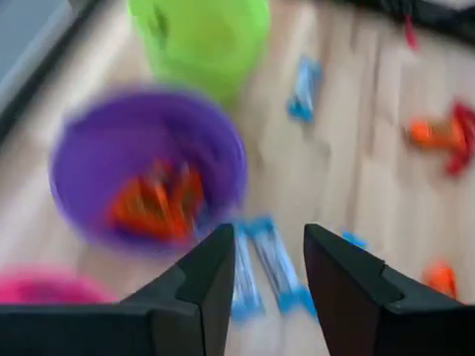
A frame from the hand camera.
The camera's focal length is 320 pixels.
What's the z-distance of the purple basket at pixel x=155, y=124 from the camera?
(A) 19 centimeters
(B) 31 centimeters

(B)

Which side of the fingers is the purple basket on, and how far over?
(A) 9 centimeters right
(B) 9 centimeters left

(B)

